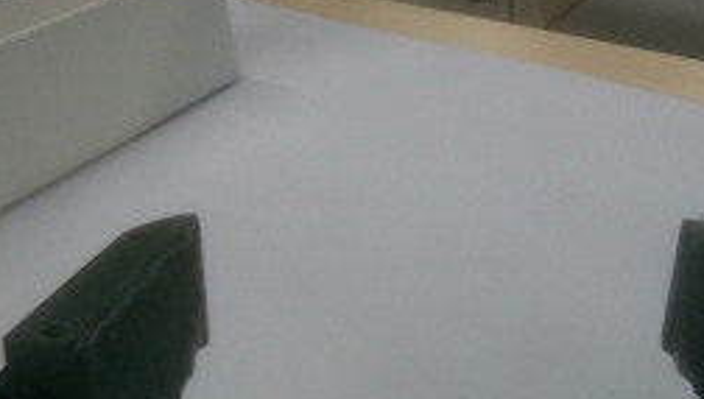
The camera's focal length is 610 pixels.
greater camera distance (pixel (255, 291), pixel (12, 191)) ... Pixel (12, 191)
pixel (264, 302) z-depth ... 11.3 inches
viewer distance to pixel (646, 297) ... 10.1 inches
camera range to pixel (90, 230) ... 13.8 inches
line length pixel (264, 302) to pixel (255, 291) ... 0.4 inches
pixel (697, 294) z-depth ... 3.4 inches
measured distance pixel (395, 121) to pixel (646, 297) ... 7.7 inches
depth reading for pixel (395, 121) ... 15.6 inches
